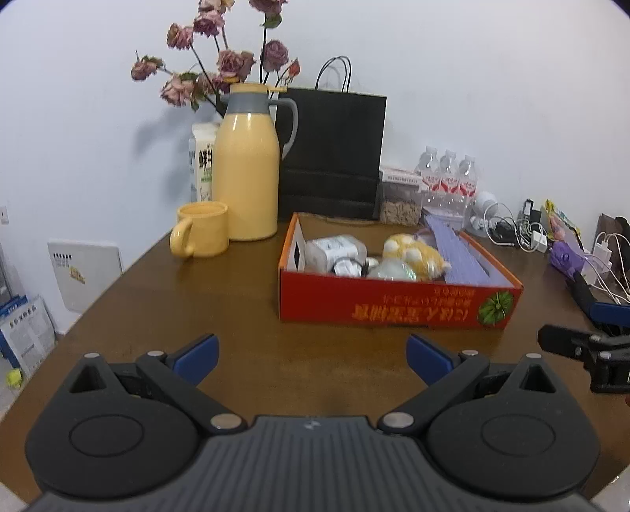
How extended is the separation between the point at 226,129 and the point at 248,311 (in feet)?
1.15

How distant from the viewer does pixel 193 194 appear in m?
0.64

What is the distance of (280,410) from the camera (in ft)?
0.77

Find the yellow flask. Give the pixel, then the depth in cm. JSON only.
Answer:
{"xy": [248, 169], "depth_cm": 52.1}

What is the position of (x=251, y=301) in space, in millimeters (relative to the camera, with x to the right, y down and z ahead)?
(-83, 52, 387)

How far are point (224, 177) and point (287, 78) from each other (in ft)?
0.76

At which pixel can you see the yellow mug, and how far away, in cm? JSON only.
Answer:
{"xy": [202, 234], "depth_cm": 48.0}

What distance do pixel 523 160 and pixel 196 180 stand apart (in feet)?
3.16

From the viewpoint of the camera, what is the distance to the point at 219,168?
522 mm

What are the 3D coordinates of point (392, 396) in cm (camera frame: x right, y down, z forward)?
(7.6, 12.8, 25.4)

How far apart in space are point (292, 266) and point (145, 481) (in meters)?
0.35

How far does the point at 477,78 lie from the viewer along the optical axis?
63.4cm

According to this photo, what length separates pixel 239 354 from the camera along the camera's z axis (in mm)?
295

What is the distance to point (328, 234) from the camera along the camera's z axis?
53.9 centimetres

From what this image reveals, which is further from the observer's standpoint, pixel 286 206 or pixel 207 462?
pixel 286 206

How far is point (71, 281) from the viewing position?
0.91 meters

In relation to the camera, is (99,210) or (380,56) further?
(99,210)

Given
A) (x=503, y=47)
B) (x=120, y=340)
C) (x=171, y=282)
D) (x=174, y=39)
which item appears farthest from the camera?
(x=503, y=47)

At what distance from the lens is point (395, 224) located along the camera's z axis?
52.8 cm

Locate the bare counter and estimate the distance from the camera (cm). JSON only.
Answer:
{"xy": [165, 307], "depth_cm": 35.3}
